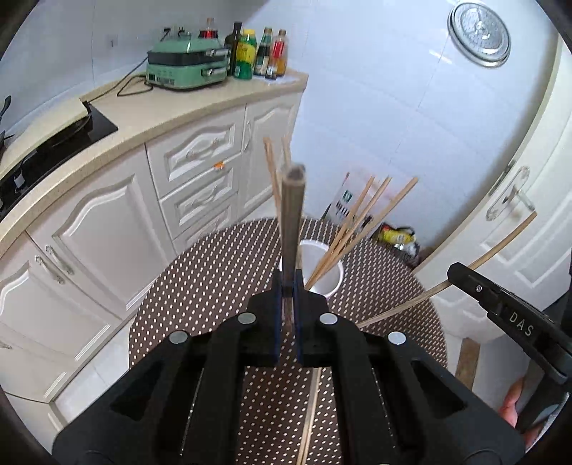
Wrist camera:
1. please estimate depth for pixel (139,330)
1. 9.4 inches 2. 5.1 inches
1
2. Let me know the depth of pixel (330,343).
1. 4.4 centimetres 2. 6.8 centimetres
2
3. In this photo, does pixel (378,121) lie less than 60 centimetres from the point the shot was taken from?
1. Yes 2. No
2
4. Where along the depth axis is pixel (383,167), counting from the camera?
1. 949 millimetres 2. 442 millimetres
1
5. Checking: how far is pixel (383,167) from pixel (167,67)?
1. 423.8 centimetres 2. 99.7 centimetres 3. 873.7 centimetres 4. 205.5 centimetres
2
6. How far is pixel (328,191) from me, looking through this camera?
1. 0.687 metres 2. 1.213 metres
2
